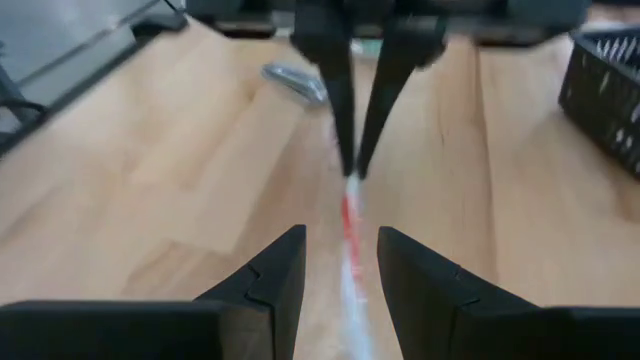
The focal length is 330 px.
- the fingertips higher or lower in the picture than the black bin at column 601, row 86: lower
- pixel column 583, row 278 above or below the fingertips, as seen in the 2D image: below
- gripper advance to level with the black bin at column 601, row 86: 12.1 centimetres
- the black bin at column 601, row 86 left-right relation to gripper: right
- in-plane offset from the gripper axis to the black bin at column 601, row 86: 17.3 centimetres to the right / 4.1 centimetres up
